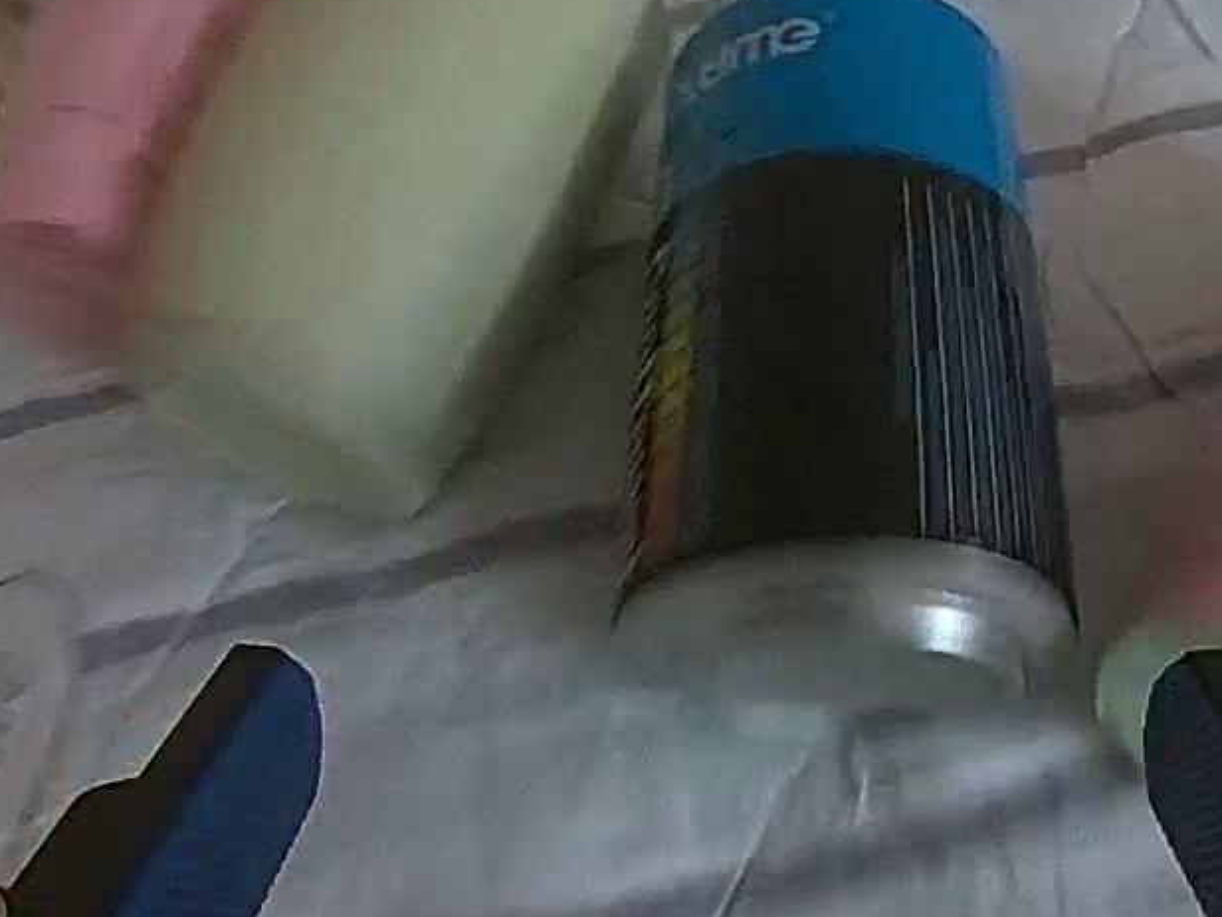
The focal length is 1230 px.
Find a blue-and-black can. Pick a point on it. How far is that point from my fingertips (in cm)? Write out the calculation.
Where the fingertips would meet: pixel (738, 684), depth ≈ 12.9 cm
Blue-and-black can: pixel (846, 521), depth ≈ 14.7 cm
Ahead = object depth - fingertip depth = 14.7 - 12.9 = 1.8 cm
Right of the fingertips ≈ 1.3 cm
Down from the fingertips ≈ -1.5 cm
Distance = √(ahead² + right² + down²) = √(1.8² + 1.3² + (-1.5)²) = 2.7 cm
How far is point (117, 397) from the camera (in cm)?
23.4
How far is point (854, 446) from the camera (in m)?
0.152
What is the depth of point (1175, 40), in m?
0.275
